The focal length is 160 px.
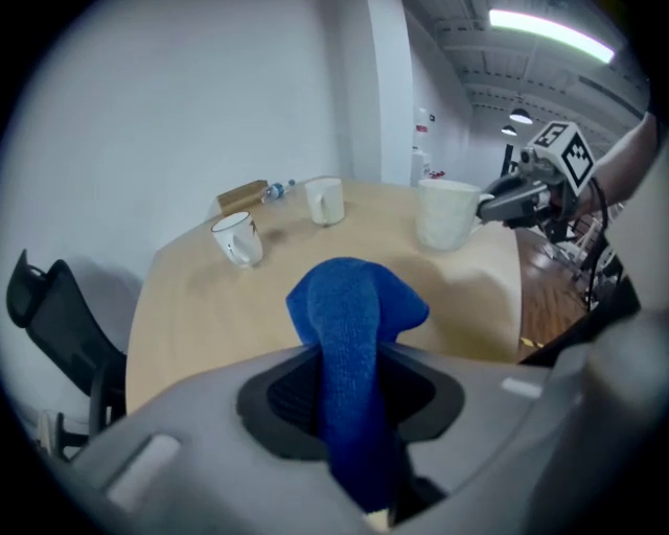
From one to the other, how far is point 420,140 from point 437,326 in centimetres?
177.8

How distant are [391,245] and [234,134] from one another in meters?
0.810

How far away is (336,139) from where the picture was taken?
0.846 m

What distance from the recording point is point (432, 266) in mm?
237

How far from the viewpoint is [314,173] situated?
869 millimetres

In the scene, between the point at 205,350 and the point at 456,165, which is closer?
the point at 205,350

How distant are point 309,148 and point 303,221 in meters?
0.658

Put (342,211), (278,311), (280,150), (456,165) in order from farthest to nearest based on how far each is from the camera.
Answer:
(456,165) → (280,150) → (342,211) → (278,311)

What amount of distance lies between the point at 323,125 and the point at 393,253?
95.6 cm

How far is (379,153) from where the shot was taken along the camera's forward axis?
34.01 inches

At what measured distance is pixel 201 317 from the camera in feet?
0.671

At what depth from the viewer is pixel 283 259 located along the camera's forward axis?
0.293 m

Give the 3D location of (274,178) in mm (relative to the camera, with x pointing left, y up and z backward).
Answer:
(342, 462, -726)

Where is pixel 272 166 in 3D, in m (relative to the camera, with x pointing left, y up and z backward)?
(0.344, 0.510, -0.689)

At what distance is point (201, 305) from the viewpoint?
22.3 cm

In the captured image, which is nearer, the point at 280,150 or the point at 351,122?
the point at 280,150

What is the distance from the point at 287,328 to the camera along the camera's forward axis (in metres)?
0.186

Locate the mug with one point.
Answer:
(447,212)
